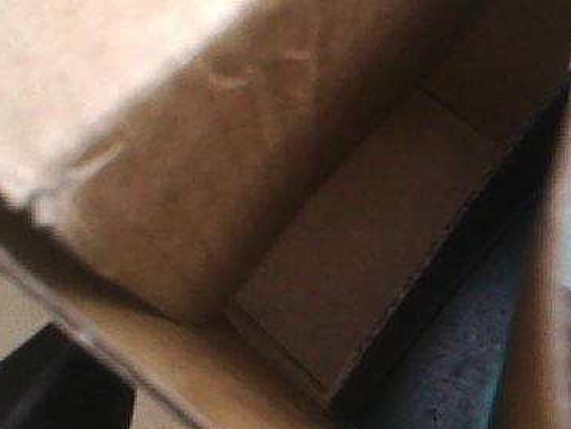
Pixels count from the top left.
- What distance is point column 567, row 420 from the camera at?
A. 16.5 cm
B. 4.3 cm
C. 6.8 cm
D. 10.6 cm
- D
- Estimate how far from the lens point column 512, row 300 is.
A. 23.5 cm
B. 85.2 cm
C. 44.8 cm
- A
- whats closer to the camera point column 33, row 361 or point column 301, row 317
A. point column 33, row 361
B. point column 301, row 317
- A
- Is the gap between the camera and point column 323, row 225 smaller than 36 cm?
A. Yes
B. No
- A
- Check whether the distance from the camera to point column 506, row 241 exceeds 10 cm.
A. Yes
B. No
- A
- distance camera point column 393, row 348
A. 14.4 cm
B. 23.3 cm
- B
